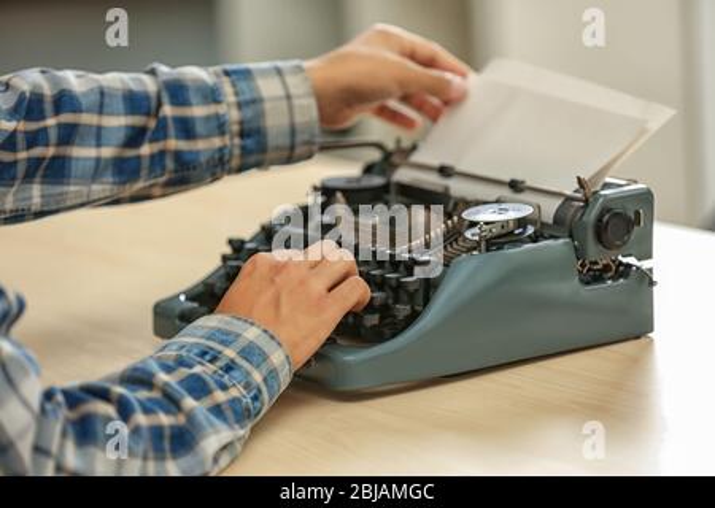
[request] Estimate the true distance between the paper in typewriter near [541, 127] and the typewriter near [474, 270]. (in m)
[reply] 0.19 meters
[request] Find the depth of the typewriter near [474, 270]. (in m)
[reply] 1.49 meters
